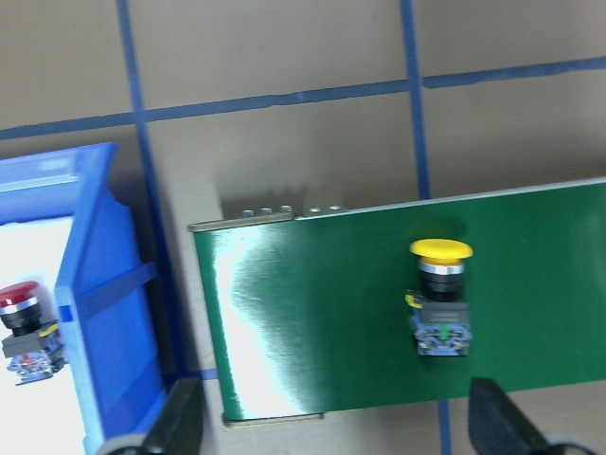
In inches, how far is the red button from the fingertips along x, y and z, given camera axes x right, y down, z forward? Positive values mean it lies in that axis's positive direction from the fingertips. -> [-9.4, -0.3, 7.3]
